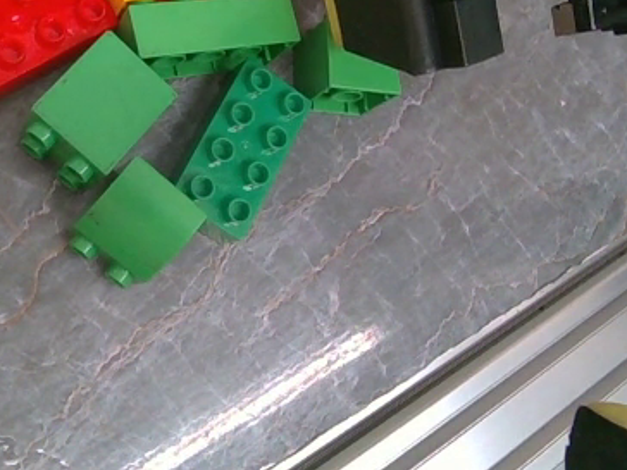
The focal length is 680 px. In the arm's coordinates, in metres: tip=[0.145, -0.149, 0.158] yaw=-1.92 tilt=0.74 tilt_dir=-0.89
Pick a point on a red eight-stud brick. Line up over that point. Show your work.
Red eight-stud brick: pixel (11, 28)
Spot straight below the gripper: (51, 362)
Offset right in the picture ≈ -0.019 m
Offset up in the picture ≈ 0.110 m
Picture right, in the arm's axes = (cos(yaw), sin(yaw)) = (cos(-1.92), sin(-1.92)) = (-0.342, -0.940)
Picture up, in the arm's axes = (-sin(yaw), cos(yaw)) = (0.940, -0.342)
Move = offset right × picture right + offset up × picture up = -0.019 × (-0.342, -0.940) + 0.110 × (0.940, -0.342) = (0.110, -0.020) m
Goal = tip + move = (0.145, -0.149) + (0.110, -0.020) = (0.255, -0.169) m
Length of the move = √(0.110² + (-0.020)²) = 0.112 m
Lined up already (within 0.02 m)? 0.112 ≥ 0.02, so no
